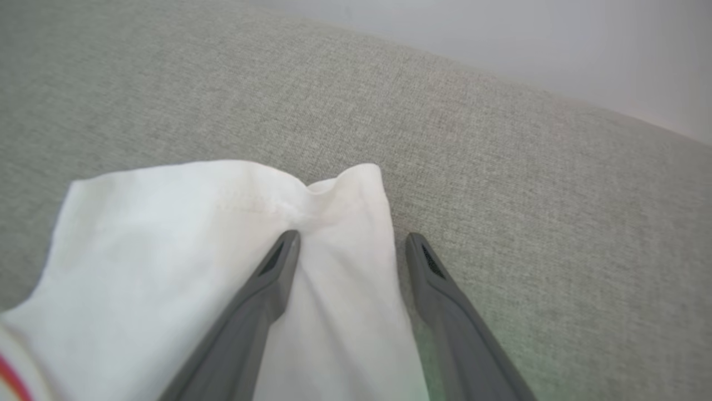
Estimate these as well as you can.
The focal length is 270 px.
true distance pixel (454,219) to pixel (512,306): 1.6 inches
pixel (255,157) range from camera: 4.8 inches
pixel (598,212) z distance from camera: 5.1 inches
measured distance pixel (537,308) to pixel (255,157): 5.2 inches
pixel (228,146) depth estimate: 4.9 inches
